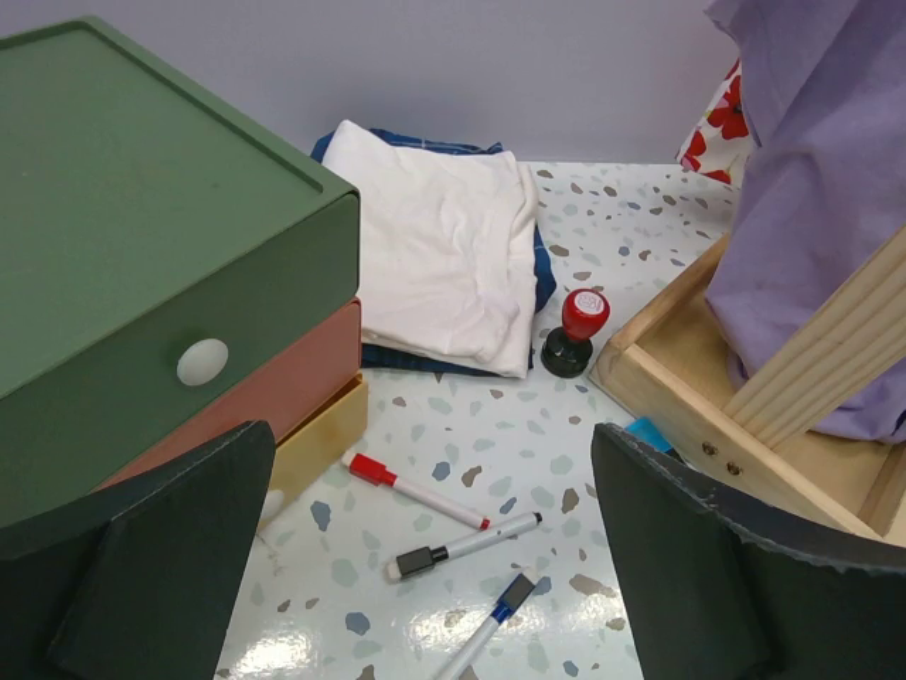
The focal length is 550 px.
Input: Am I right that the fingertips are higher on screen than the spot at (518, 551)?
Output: yes
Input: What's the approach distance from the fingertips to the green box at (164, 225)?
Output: 9.8 centimeters
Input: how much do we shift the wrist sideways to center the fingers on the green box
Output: left: 10.8 centimeters
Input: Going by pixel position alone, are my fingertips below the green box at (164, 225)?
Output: yes
